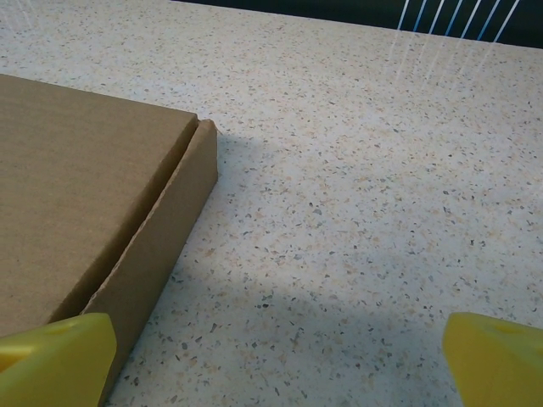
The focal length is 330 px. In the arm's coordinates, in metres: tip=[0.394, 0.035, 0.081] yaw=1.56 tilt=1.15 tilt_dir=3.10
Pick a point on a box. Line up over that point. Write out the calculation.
Box: pixel (108, 180)
Going straight down, the gripper lands at: (268, 385)
Offset right in the image ≈ -0.074 m
Offset up in the image ≈ 0.071 m
Image right, in the arm's axes = (cos(yaw), sin(yaw)) = (cos(1.56), sin(1.56)) = (0.011, 1.000)
Image up, in the arm's axes = (-sin(yaw), cos(yaw)) = (-1.000, 0.011)
Move = offset right · image right + offset up · image up = -0.074 · (0.011, 1.000) + 0.071 · (-1.000, 0.011) = (-0.072, -0.073) m
Target = tip + move = (0.394, 0.035) + (-0.072, -0.073) = (0.322, -0.038) m
Length of the move = √((-0.072)² + (-0.073)²) = 0.103 m
Lined up to begin with (within 0.02 m)? 0.103 ≥ 0.02, so no
